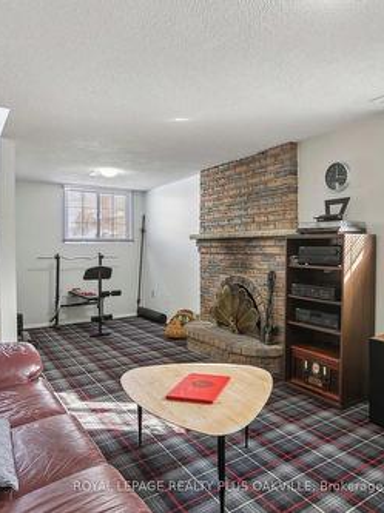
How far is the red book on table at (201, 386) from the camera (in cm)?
223.2
